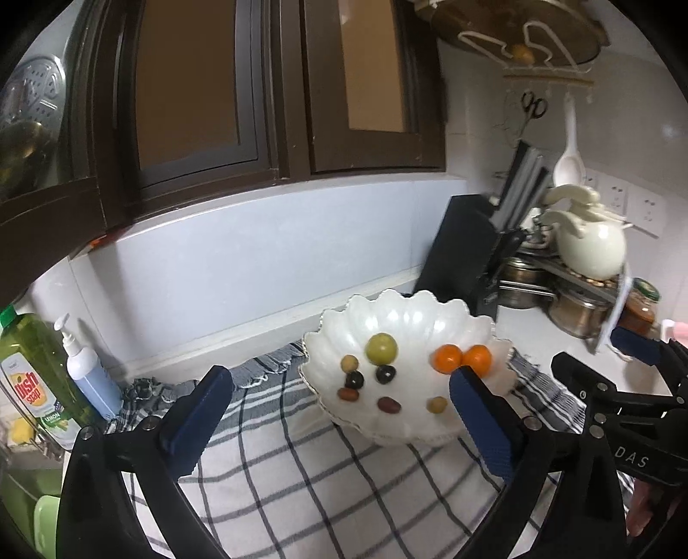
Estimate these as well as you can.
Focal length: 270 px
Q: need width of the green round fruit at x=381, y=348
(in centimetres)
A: 4.7 cm
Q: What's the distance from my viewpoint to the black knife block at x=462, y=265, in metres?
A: 0.392 m
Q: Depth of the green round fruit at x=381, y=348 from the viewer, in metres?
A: 0.365 m
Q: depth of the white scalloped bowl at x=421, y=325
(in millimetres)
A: 424 mm
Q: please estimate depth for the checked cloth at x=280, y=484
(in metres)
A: 0.230 m
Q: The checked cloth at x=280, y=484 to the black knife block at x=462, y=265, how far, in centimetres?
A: 39.9 cm
